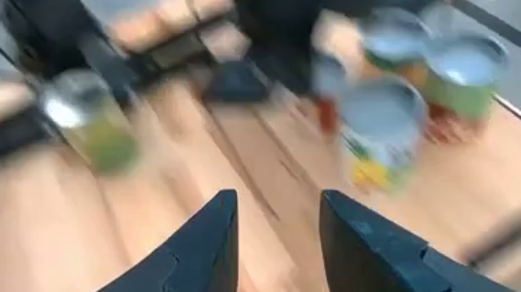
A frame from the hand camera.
**Question:** What's the lateral misalignment of the can at (470, 58) relative to the jaws, in centimetres? A rough figure will do.
**Answer:** Right by 18cm.

**Question:** how far ahead along the gripper direction is the can at (470, 58)
(Unit: centimetres) A rough figure will do.
**Answer:** 27cm.

